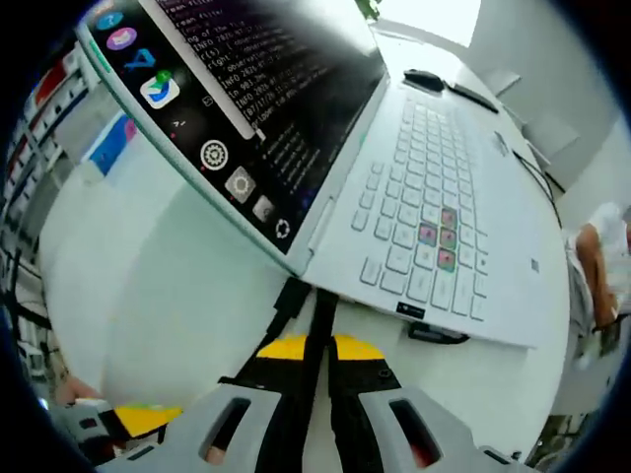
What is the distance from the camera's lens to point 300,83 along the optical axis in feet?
0.323

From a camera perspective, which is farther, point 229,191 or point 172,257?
point 172,257

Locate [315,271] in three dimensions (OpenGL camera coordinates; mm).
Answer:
(-3, -20, -124)

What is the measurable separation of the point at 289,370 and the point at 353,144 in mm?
161

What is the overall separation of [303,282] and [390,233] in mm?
67

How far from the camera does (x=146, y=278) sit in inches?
5.40

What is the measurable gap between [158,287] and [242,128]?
0.491 feet

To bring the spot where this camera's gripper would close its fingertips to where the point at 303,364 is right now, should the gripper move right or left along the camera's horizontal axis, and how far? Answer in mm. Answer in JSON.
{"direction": "left", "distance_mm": 19}

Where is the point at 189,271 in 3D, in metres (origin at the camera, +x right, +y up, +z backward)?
(-0.105, -0.027, -0.142)

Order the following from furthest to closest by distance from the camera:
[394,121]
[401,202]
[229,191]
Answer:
1. [394,121]
2. [401,202]
3. [229,191]

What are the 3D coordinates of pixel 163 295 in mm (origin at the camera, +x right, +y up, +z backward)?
(-130, -47, -132)

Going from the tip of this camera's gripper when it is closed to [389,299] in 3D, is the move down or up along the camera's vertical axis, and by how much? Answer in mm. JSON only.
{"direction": "up", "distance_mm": 19}

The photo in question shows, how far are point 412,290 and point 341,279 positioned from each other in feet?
0.150

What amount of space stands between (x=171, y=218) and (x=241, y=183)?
0.143 metres

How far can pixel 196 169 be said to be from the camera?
0.061 m

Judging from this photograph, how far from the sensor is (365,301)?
116mm

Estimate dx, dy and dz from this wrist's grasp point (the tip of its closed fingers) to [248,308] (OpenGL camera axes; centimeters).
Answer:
(-6.1, 0.6, -0.5)

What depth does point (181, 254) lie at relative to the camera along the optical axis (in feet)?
0.488

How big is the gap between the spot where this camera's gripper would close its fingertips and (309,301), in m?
0.025

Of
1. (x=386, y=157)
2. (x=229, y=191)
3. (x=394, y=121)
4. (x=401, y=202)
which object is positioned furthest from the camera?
(x=394, y=121)

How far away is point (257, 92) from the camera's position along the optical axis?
0.077 meters

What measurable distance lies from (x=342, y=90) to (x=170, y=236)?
0.197 metres

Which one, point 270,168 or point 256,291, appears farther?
point 256,291

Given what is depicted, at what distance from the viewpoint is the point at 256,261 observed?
14.8cm

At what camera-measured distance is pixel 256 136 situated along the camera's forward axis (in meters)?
0.082

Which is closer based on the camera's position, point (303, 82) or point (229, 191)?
point (229, 191)

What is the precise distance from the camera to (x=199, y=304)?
13.1 cm
